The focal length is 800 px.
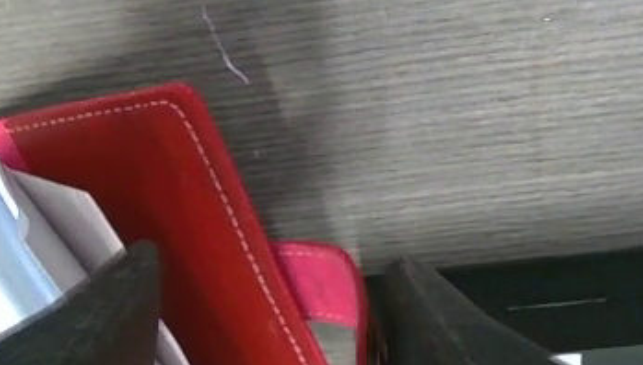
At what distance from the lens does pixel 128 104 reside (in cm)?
17.9

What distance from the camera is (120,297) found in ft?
0.376

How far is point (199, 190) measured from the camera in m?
0.182

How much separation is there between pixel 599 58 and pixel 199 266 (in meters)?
0.107

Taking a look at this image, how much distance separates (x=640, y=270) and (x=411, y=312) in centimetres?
11.4

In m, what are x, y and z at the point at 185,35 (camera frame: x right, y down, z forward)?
(-0.032, -0.034, 0.185)

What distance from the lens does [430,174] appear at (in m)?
0.203

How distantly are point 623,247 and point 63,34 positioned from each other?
0.501 ft

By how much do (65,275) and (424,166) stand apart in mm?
95

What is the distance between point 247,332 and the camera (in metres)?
0.201

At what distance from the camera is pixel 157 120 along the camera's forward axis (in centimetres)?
17.8

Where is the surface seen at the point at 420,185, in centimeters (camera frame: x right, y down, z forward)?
(2.5, 0.1, 20.5)

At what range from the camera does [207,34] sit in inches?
7.29

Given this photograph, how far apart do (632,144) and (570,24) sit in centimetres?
3.7

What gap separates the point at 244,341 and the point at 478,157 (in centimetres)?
7.5

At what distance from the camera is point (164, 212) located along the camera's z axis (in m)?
0.186

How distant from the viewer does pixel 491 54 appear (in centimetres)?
18.8

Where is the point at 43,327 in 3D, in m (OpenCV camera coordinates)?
(-0.036, 0.019, 0.101)
